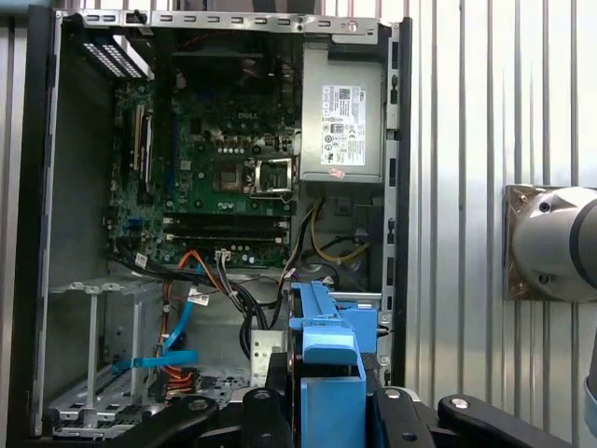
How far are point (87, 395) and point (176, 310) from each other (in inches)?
5.13

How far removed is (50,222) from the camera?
34.1 cm

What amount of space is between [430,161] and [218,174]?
0.962ft

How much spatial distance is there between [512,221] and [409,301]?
0.585ft

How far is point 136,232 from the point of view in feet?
1.595

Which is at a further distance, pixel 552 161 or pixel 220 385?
pixel 552 161

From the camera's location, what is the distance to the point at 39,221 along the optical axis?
33.6 centimetres

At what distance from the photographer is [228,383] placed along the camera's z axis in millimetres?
471

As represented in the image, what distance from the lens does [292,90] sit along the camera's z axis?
0.469m

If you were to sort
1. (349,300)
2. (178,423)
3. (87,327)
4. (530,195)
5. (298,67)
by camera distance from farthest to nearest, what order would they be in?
(530,195) > (87,327) > (298,67) > (349,300) > (178,423)

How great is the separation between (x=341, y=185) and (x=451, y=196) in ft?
0.729

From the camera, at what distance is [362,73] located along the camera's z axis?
357 millimetres

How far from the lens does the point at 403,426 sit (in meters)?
0.095

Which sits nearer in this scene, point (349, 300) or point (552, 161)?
point (349, 300)

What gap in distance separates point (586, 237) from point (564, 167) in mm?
167

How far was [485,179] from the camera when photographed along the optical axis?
0.516 m

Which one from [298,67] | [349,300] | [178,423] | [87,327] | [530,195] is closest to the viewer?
[178,423]

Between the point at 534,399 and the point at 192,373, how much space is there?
0.466m

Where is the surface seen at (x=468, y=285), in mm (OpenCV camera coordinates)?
(240, 79, 512)

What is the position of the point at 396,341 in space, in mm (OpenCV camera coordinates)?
(92, 103, 338)

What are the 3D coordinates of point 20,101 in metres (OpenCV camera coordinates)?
(-0.389, -0.179, 0.516)

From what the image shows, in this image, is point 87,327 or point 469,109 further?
point 469,109

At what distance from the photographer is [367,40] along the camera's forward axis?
34.5 centimetres
